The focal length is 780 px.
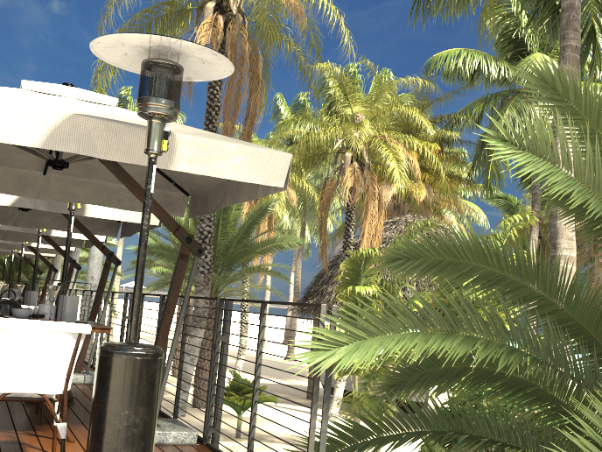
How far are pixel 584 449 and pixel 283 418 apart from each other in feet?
58.6

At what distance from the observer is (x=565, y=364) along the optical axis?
3.89 m

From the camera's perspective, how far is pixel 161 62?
3824 mm

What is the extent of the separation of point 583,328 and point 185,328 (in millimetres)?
3037

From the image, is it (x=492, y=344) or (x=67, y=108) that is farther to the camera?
(x=67, y=108)

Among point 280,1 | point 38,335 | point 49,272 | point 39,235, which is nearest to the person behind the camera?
point 38,335

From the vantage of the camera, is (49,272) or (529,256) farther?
(49,272)

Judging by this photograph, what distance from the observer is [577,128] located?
14.7 ft

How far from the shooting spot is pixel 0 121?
160 inches

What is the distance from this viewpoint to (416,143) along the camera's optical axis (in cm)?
2162

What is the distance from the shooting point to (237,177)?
14.8ft

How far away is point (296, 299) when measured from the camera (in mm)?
46076

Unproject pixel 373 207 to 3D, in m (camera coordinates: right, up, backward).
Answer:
(1.96, 0.51, -20.95)

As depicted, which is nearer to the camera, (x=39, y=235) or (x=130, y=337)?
(x=130, y=337)

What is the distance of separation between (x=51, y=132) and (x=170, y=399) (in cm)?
1863

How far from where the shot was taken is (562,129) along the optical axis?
3396 mm

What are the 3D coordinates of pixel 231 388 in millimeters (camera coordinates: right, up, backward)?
(-1453, -3410, -16351)

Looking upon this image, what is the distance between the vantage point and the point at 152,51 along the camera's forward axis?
13.0 feet

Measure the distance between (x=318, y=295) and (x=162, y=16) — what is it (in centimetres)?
894

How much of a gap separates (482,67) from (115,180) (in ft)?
81.5

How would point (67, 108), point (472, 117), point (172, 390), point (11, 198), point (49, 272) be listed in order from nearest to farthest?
1. point (67, 108)
2. point (11, 198)
3. point (49, 272)
4. point (172, 390)
5. point (472, 117)

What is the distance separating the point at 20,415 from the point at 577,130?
4439 mm

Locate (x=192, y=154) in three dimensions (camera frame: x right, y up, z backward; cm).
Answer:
(-60, 40, -442)
